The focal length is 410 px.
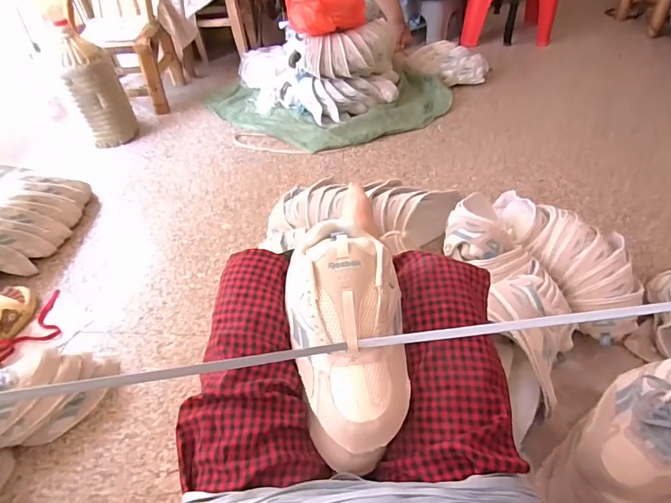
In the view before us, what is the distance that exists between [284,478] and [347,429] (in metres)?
0.079

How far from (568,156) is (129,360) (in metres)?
1.356

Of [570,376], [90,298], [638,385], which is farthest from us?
[90,298]

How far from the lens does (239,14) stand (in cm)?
175.8

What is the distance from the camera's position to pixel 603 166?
125.4 centimetres

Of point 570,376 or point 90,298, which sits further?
point 90,298

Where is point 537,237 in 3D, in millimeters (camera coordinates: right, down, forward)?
(442, -30, 904)

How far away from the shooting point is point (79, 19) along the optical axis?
1704mm

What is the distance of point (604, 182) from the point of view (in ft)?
3.989

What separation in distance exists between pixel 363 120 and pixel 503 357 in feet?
3.199

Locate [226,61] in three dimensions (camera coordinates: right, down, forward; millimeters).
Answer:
(-527, -917, 1997)

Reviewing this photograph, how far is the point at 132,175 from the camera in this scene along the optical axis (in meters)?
1.416

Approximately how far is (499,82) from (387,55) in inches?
19.66

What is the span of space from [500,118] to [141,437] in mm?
1454

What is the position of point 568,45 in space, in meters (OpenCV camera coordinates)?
(1.031, -0.912, 1.826)

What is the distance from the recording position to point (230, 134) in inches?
61.54

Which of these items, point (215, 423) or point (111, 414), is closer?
point (215, 423)

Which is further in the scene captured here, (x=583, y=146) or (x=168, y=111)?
(x=168, y=111)

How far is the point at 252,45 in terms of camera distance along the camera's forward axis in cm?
189.8

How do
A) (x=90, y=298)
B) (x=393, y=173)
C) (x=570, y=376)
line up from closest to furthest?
(x=570, y=376) → (x=90, y=298) → (x=393, y=173)

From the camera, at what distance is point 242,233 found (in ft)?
3.884

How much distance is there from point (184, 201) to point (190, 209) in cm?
4.7

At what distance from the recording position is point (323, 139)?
1444 mm
